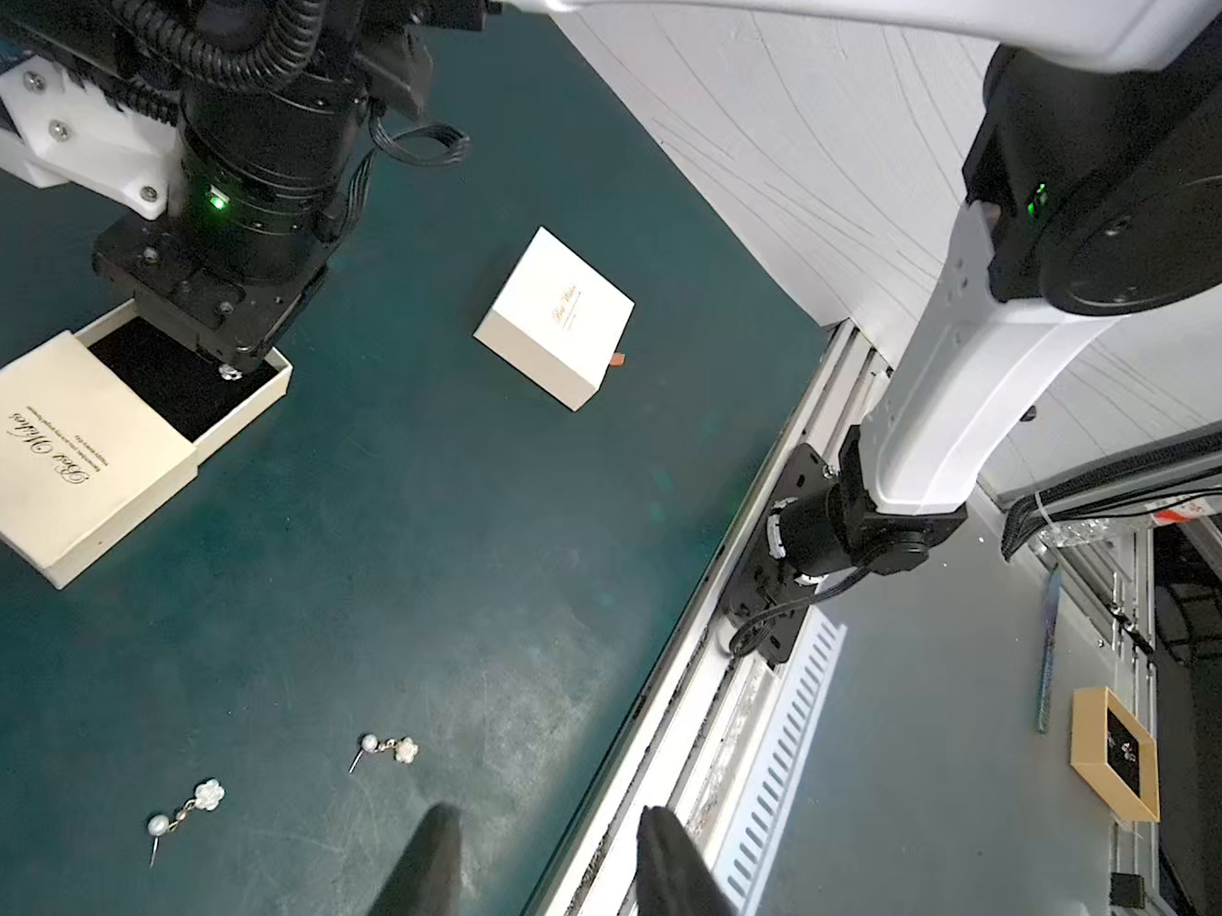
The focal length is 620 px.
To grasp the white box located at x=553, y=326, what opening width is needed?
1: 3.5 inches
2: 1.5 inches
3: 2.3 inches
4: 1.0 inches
1
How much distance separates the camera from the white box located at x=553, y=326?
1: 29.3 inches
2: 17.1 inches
2
